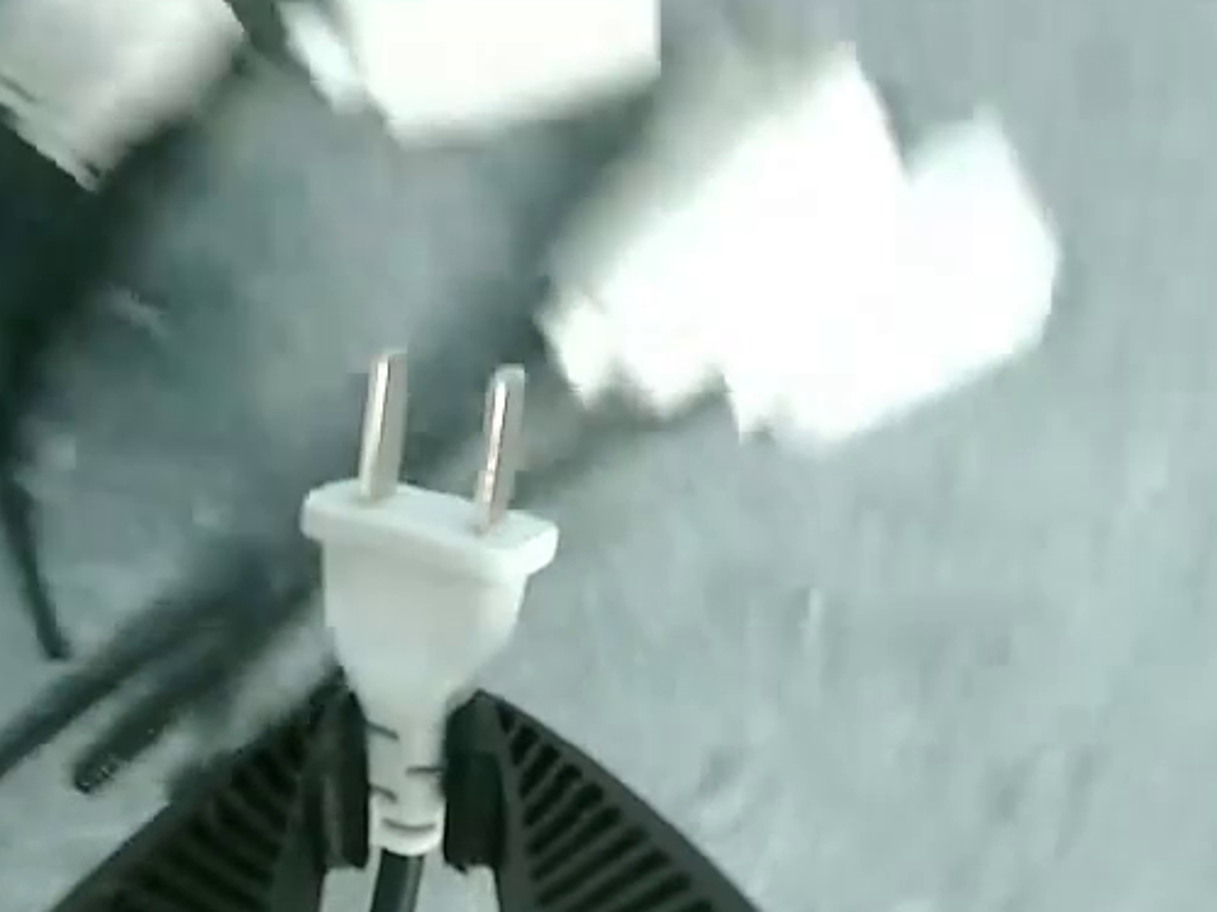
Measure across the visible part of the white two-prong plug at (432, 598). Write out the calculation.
True size: about 2.5 cm
Edges: (328, 621), (531, 577)
Size in the image = sqrt((531 - 328)^2 + (621 - 577)^2) = 208 px
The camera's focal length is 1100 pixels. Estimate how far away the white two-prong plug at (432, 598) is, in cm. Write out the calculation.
Distance from the camera = focal length * true size / size in the image = 1100 * 2.5 / 208 = 13.2 cm
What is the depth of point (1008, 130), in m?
0.207
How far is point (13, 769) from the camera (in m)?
0.190
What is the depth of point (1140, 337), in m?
0.211
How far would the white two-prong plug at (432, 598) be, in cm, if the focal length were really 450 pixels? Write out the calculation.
Distance from the camera = focal length * true size / size in the image = 450 * 2.5 / 208 = 5.4 cm
